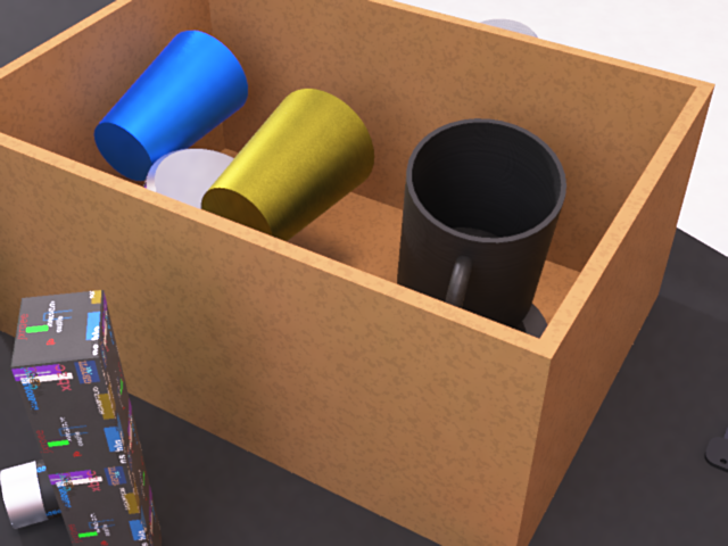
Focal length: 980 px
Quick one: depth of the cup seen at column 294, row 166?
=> 58 cm
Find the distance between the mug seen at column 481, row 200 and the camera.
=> 64 cm
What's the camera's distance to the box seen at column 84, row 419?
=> 41 cm
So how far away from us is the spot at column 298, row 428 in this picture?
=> 54 cm
